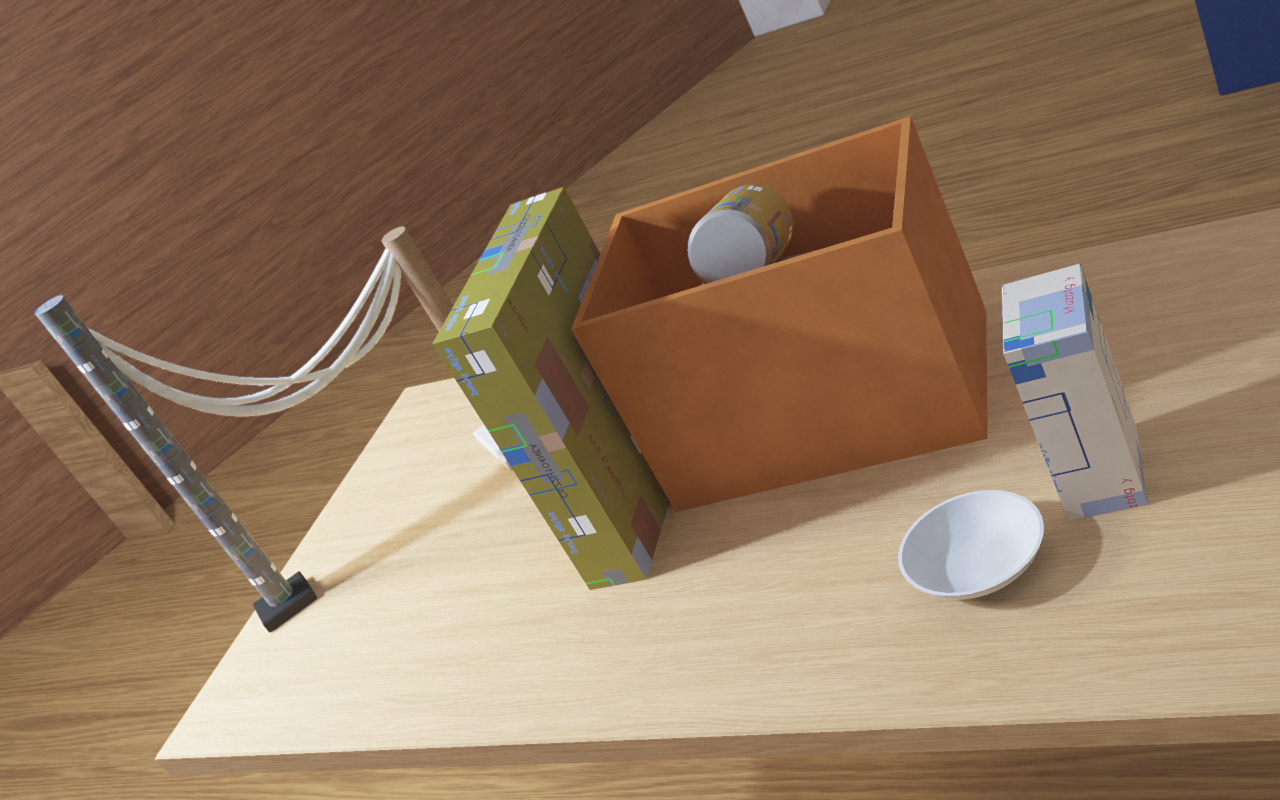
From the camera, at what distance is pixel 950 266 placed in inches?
49.93

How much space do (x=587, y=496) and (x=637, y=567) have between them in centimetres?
8.9

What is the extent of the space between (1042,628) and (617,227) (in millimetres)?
567

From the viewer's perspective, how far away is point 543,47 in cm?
386.4

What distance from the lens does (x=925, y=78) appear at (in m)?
3.504

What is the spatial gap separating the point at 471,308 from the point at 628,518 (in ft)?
0.795

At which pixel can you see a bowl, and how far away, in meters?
(971, 544), 1.125 meters

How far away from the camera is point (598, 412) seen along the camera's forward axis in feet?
4.170

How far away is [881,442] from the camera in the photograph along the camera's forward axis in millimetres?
1250

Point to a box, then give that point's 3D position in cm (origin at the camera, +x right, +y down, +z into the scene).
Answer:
(553,391), at (-7.3, -0.7, 120.6)

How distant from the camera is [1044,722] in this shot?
96.5 cm

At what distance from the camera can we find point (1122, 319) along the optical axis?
127.5 centimetres

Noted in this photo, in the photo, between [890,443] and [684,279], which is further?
[684,279]

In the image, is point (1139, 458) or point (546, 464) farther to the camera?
point (546, 464)

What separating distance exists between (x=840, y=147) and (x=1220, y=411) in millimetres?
403

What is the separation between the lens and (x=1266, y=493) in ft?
3.400

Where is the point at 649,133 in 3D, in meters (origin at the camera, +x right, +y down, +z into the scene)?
(0.027, -0.756, 4.038)

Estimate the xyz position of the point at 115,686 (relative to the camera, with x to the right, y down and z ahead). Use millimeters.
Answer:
(-1074, 587, 2914)

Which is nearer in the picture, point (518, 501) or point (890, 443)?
point (890, 443)
